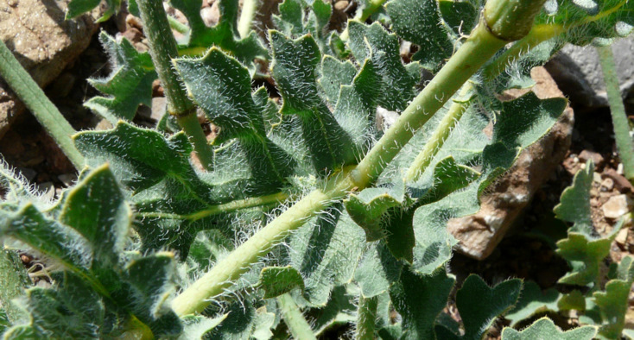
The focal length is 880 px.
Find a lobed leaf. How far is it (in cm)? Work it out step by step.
Position in the image: (123, 81)
Endpoints: (115, 123), (129, 41)
Size in the image = √((129 - 115)² + (123 - 41)²) = 83 px
True size ≈ 2.2 cm
Depth = focal length · true size / size in the image = 880 · 2.2 / 83 = 23.3 cm
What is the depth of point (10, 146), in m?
0.257
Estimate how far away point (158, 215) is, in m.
0.174
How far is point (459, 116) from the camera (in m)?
0.187
